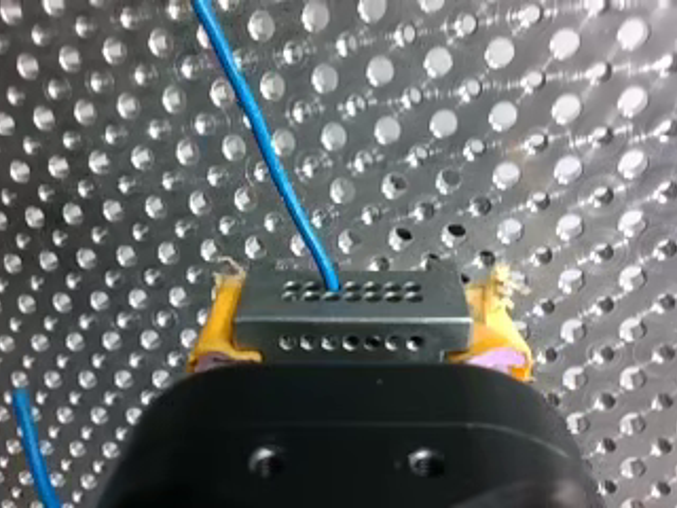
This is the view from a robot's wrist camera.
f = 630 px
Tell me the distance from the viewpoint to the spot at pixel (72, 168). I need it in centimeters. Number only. 26.3
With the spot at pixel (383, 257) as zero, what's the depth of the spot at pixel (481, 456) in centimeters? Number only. -16.9
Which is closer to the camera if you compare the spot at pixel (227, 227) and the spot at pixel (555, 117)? spot at pixel (555, 117)
